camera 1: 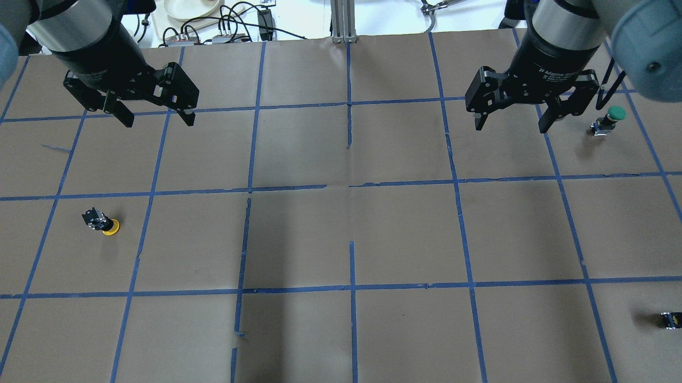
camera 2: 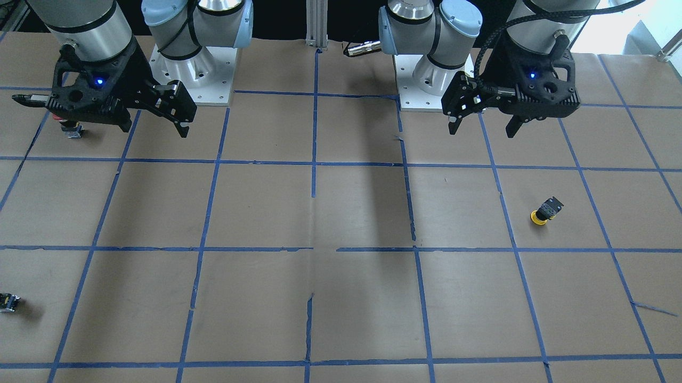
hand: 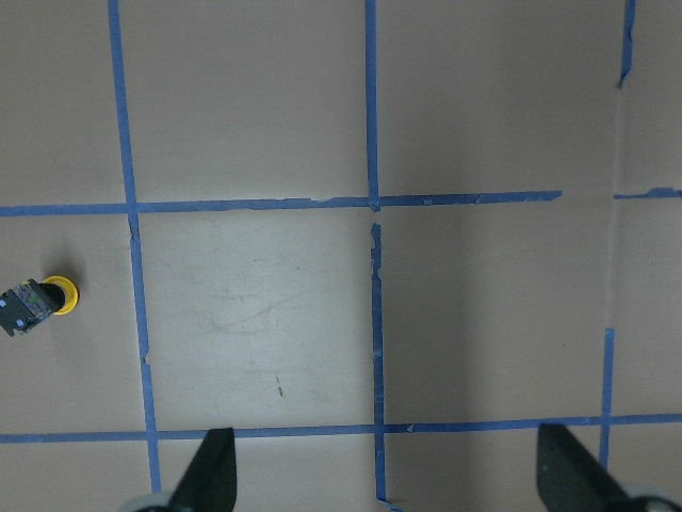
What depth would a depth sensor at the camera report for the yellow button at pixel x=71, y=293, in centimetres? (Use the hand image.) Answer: Somewhere near 49.6 cm.
